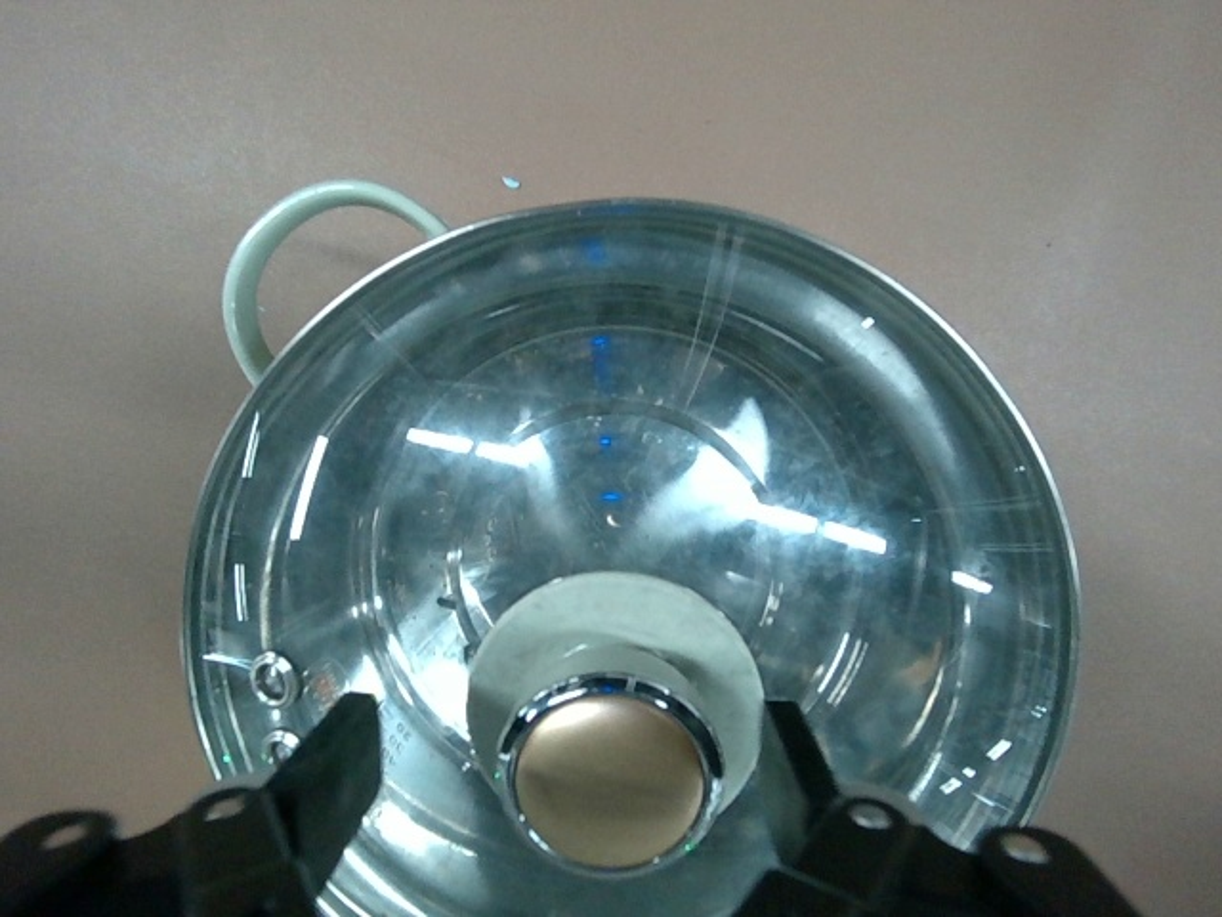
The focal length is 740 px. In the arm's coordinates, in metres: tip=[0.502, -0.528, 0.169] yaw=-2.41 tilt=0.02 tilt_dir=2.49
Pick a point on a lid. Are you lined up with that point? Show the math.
Lid: pixel (821, 501)
Where the gripper would land: (570, 746)
Offset right in the image ≈ 0.072 m
Offset up in the image ≈ 0.044 m
Image right, in the arm's axes = (cos(yaw), sin(yaw)) = (cos(-2.41), sin(-2.41)) = (-0.744, -0.668)
Image up, in the arm's axes = (-sin(yaw), cos(yaw)) = (0.668, -0.744)
Move = offset right × image right + offset up × image up = 0.072 × (-0.744, -0.668) + 0.044 × (0.668, -0.744) = (-0.024, -0.081) m
New position = tip + move = (0.502, -0.528) + (-0.024, -0.081) = (0.478, -0.609) m
Distance to move = √((-0.024)² + (-0.081)²) = 0.084 m
Lined up (within 0.02 m)? 0.084 ≥ 0.02, so no
